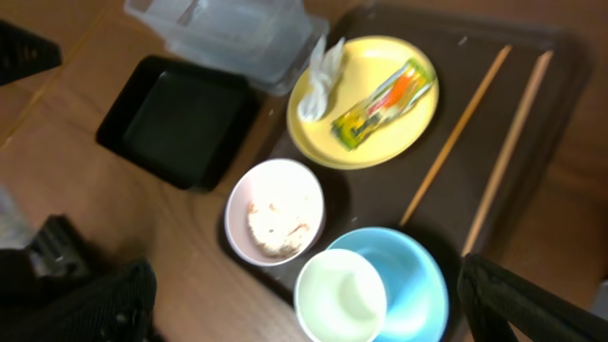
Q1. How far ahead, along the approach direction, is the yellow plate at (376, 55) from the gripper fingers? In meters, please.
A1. 0.359 m

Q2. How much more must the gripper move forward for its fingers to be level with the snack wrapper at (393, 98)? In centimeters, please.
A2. 30.5 cm

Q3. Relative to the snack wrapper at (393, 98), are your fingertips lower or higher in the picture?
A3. Lower

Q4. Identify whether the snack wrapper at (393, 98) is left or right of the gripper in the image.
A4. Right

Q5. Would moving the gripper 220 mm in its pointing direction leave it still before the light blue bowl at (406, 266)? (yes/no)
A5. No

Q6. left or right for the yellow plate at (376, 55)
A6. Right

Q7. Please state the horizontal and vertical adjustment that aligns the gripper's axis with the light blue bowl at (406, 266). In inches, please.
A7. Right by 4.0 in, then down by 5.5 in

